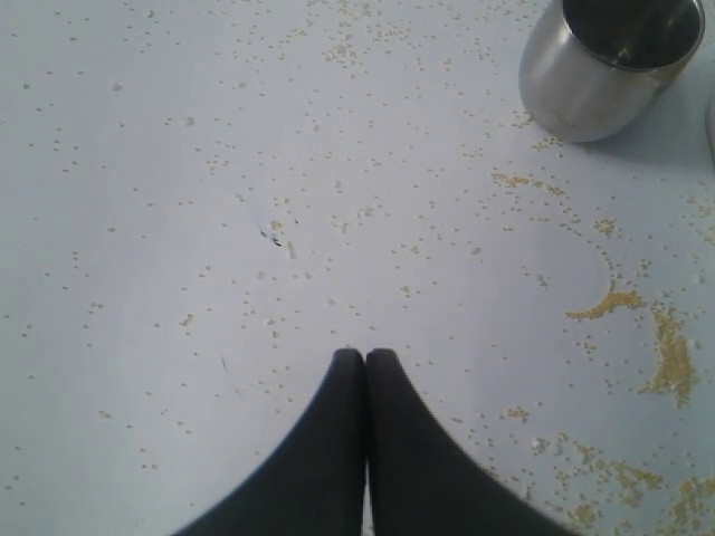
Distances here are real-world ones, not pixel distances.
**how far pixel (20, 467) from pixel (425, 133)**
Best guess: 26 cm.

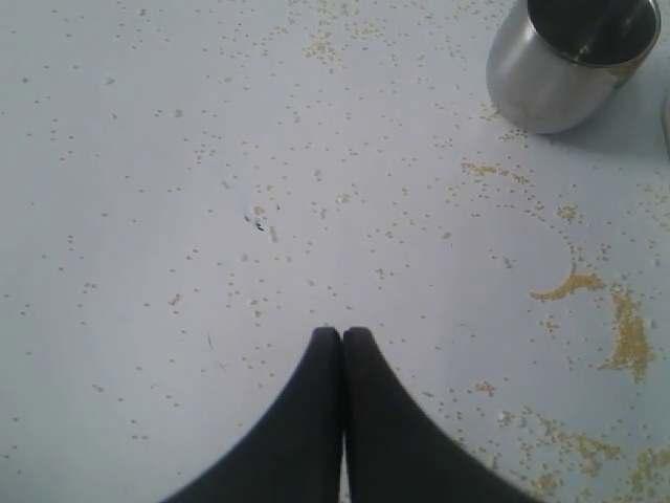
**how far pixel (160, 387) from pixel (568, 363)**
Best guess: 21 cm.

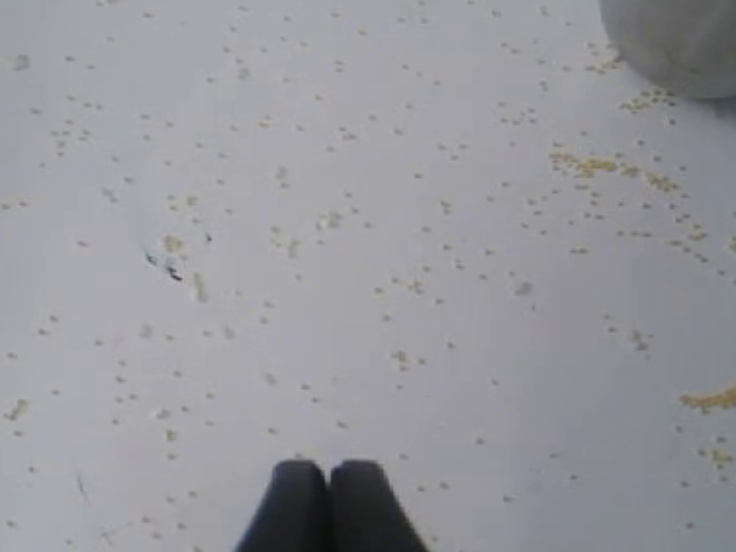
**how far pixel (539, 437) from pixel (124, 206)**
Best guess: 14 cm.

